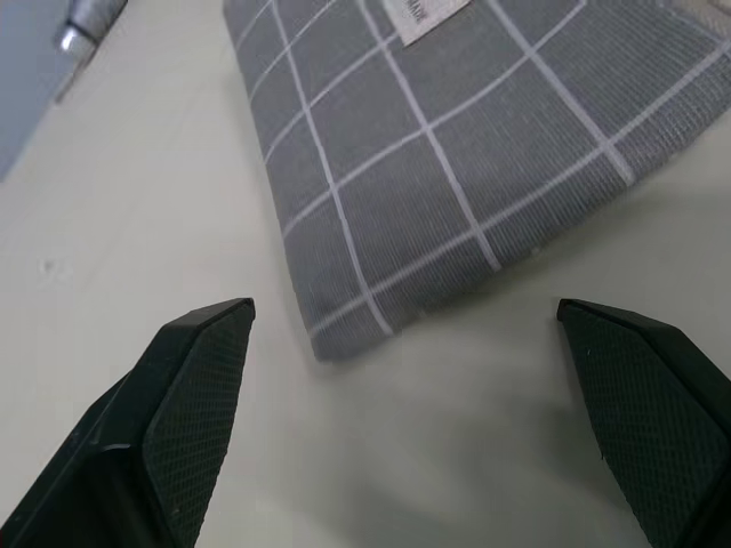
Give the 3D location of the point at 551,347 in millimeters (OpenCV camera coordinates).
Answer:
(42, 16, 102)

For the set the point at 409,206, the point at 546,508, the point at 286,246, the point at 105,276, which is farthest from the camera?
the point at 105,276

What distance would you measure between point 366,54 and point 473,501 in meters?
0.133

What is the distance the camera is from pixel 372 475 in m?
0.118

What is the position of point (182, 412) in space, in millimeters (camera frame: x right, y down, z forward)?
(-27, 20, 66)

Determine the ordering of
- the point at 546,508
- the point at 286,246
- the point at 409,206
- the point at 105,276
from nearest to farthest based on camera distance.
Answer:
the point at 546,508 < the point at 409,206 < the point at 286,246 < the point at 105,276

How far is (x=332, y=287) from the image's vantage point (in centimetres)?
13.2

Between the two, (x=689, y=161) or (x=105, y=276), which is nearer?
(x=689, y=161)

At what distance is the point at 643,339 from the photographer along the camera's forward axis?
0.073 metres

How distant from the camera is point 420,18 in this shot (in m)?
0.134

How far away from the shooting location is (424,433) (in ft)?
0.372

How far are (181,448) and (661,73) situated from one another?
113 mm

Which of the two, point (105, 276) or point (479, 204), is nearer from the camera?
point (479, 204)

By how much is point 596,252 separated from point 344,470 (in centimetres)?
8.5

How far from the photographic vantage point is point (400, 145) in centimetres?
12.7

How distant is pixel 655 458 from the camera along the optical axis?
0.227ft

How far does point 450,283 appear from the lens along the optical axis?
4.48 inches

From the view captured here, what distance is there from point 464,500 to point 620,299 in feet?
0.186

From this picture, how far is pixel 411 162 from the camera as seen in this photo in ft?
0.403

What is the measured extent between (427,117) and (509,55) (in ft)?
0.083

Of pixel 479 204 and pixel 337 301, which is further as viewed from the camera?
pixel 337 301

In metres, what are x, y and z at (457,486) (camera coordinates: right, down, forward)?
(0.022, 0.049, 0.104)

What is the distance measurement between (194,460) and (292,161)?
0.367ft
